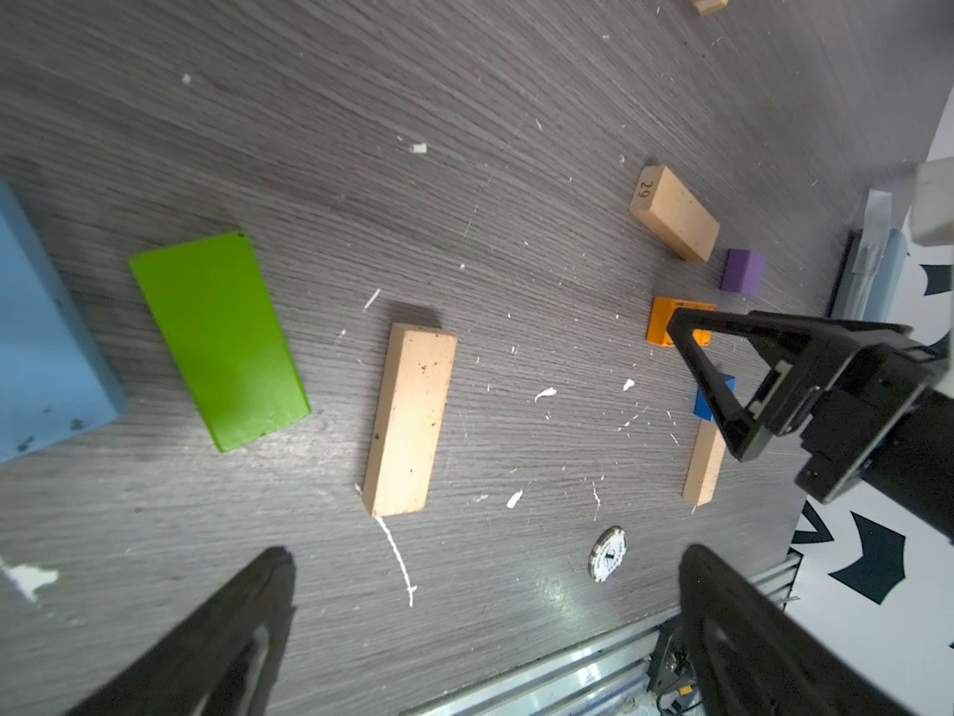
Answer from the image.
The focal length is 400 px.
To wedge a folded napkin into the gap between the green brick located at column 202, row 284 and the plain tan block located at column 421, row 349, which side of the plain tan block located at column 421, row 349 should it go against, from the camera's view: right or left? Left.
To crop the plain tan block located at column 421, row 349 out of this picture while leaving the green brick located at column 202, row 284 in, which edge, right or left, should the crop come from? Right.
From the camera's view, to which side is the gripper displaced from the purple cube located at column 747, row 262, right or left? Left.
Which side should I shove the purple cube located at column 747, row 262 from, right or left, so it slides out of the frame across the more distant side edge? Right.
